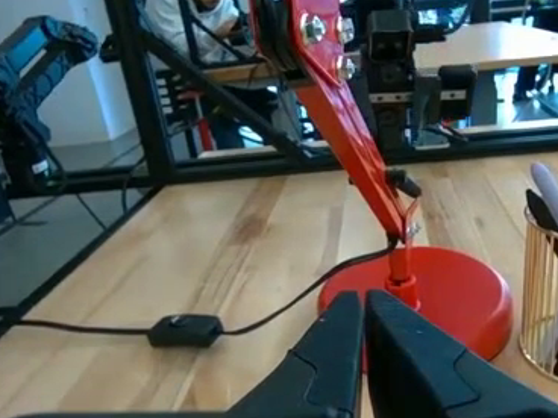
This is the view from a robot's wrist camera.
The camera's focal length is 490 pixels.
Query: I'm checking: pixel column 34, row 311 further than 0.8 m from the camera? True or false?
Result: false
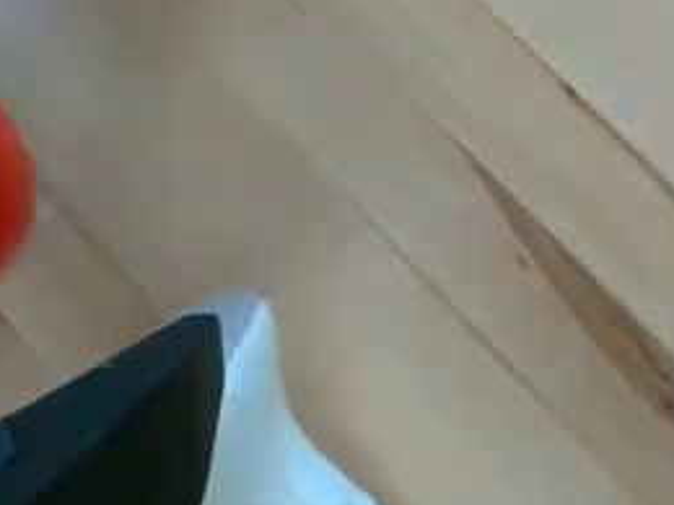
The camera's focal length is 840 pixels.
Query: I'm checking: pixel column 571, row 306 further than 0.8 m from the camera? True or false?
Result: false
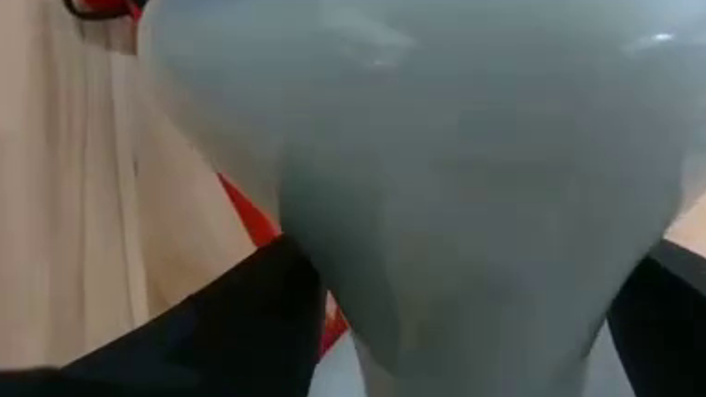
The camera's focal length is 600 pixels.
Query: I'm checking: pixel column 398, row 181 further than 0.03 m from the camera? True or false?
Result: true
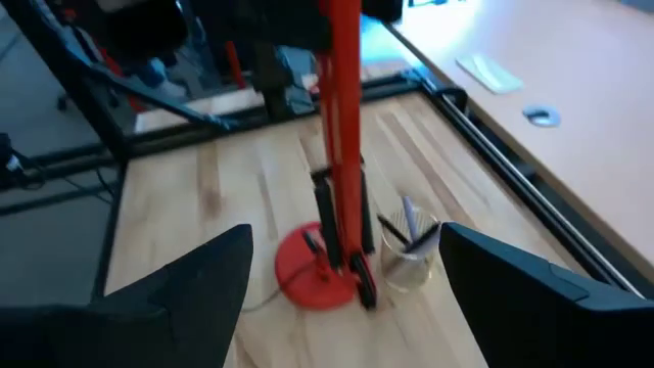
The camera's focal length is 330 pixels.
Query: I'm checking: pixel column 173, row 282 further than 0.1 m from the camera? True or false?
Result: false
